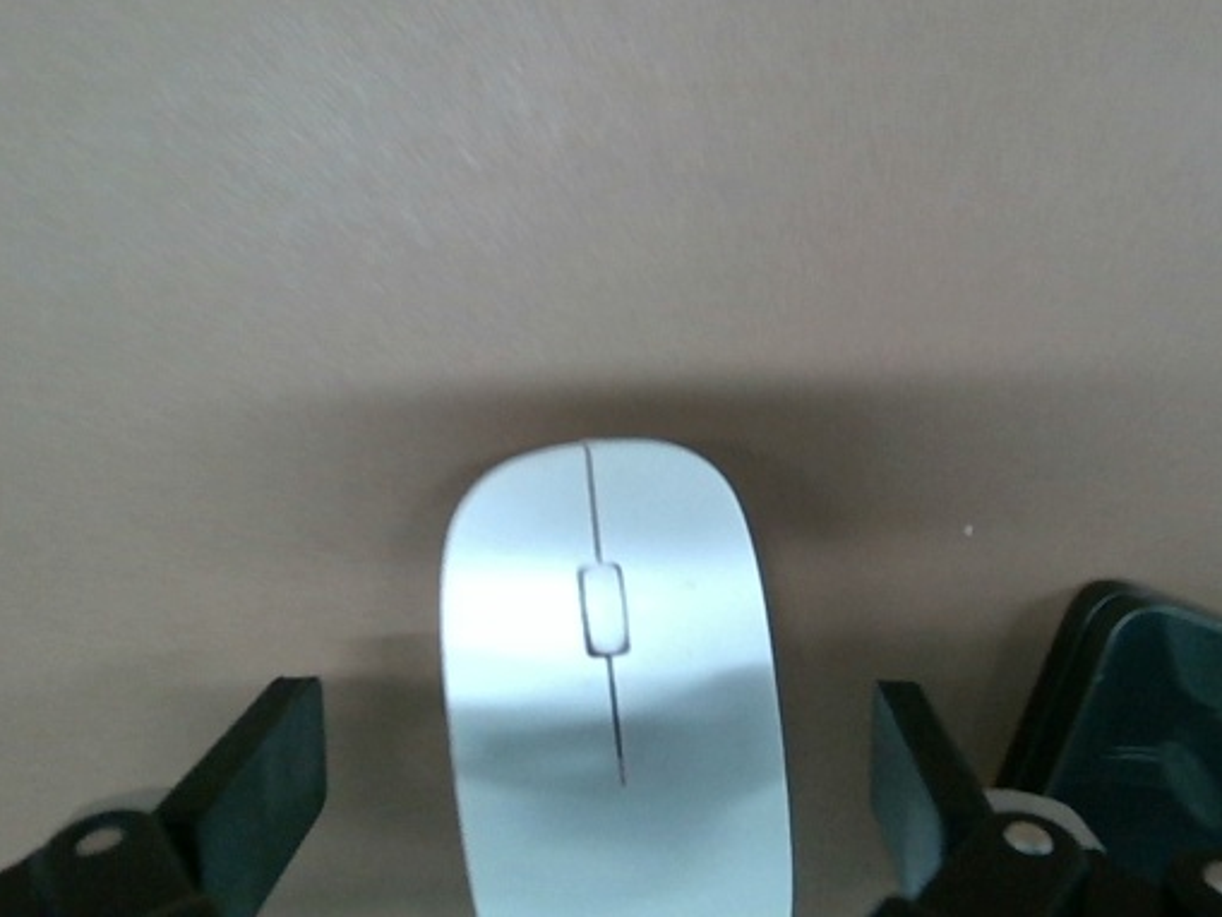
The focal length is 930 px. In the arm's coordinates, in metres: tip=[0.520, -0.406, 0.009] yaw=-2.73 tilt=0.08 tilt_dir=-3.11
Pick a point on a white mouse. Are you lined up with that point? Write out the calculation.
White mouse: pixel (611, 702)
Spot straight below the gripper: (599, 703)
Gap right in the picture ≈ 0.003 m
Gap up in the picture ≈ 0.001 m
Picture right, in the arm's axes = (cos(yaw), sin(yaw)) = (cos(-2.73), sin(-2.73)) = (-0.916, -0.400)
Picture up, in the arm's axes = (-sin(yaw), cos(yaw)) = (0.400, -0.916)
Move = gap right * picture right + gap up * picture up = 0.003 * (-0.916, -0.400) + 0.001 * (0.400, -0.916) = (-0.002, -0.002) m
Target = tip + move = (0.520, -0.406) + (-0.002, -0.002) = (0.518, -0.408) m
Length of the move = sqrt((-0.002)^2 + (-0.002)^2) = 0.003 m
Lined up (within 0.02 m)? 0.003 < 0.02, so yes
